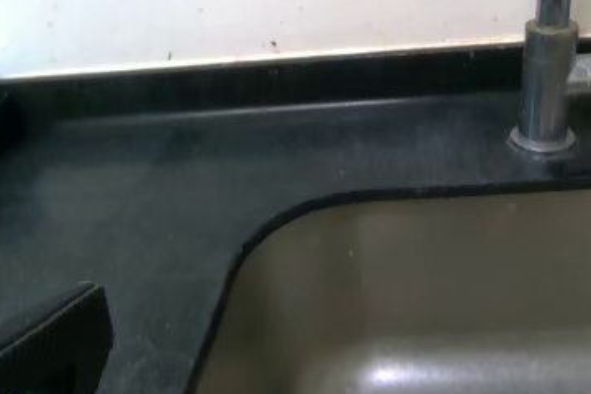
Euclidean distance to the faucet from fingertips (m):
0.330
